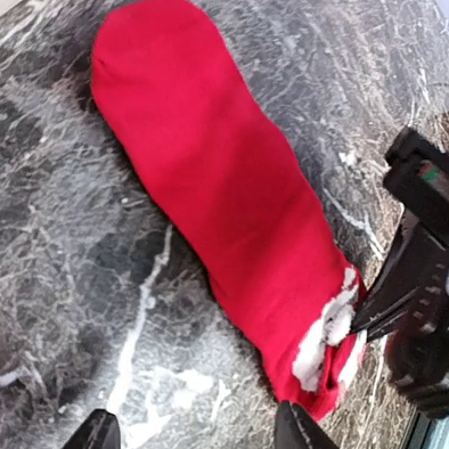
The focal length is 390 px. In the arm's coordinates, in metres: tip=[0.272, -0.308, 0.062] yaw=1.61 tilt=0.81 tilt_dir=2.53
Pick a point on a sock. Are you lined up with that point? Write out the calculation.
Sock: at (214, 163)
Where the gripper would land if lowered vertically: (120, 383)
Error right in the image ≈ 0.037 m
Error up in the image ≈ 0.087 m
Image right, in the arm's axes = (cos(yaw), sin(yaw)) = (cos(1.61), sin(1.61)) = (-0.039, 0.999)
Image up, in the arm's axes = (-sin(yaw), cos(yaw)) = (-0.999, -0.039)
Move = error right * image right + error up * image up = 0.037 * (-0.039, 0.999) + 0.087 * (-0.999, -0.039) = (-0.088, 0.034) m
Goal = tip + move = (0.272, -0.308) + (-0.088, 0.034) = (0.184, -0.274) m
Length of the move = sqrt((-0.088)^2 + 0.034^2) = 0.094 m
Lined up (within 0.02 m)? 0.094 >= 0.02, so no
